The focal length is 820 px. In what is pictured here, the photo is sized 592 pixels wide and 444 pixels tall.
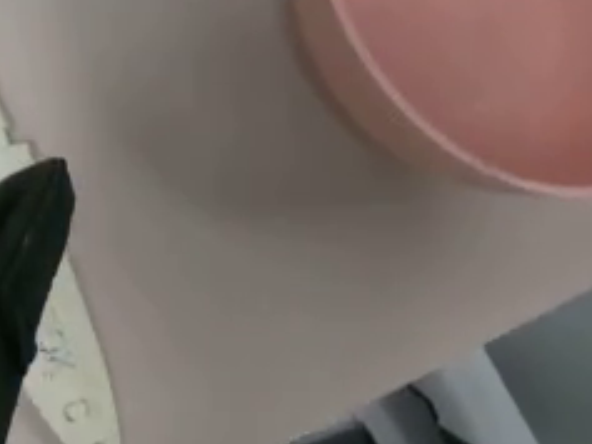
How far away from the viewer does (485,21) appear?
1.046 feet

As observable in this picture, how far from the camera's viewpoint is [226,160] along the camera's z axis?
0.280 meters

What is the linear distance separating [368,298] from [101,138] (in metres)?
0.107

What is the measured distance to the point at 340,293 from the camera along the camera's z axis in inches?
11.30

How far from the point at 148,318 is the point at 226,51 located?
0.096 m

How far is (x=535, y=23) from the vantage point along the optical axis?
1.022ft

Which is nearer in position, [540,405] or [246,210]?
[246,210]

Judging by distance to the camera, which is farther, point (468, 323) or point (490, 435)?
point (490, 435)

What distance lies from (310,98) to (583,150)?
9.6 centimetres

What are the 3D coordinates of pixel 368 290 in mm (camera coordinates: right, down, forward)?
(26, 24, 290)

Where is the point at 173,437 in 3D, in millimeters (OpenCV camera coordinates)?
(-39, 69, 261)

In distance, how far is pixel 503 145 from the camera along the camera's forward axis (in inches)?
11.30

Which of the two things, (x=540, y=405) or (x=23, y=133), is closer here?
(x=23, y=133)

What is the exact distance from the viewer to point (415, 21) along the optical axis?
312mm

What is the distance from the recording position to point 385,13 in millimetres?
308

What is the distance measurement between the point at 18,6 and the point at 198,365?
129 millimetres

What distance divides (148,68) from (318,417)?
0.432 ft

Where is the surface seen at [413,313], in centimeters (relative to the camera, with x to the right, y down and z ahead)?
(4.3, 3.3, 29.5)

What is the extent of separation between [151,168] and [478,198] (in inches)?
4.91

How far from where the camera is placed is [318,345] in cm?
28.1

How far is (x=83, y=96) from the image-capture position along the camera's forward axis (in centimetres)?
26.7
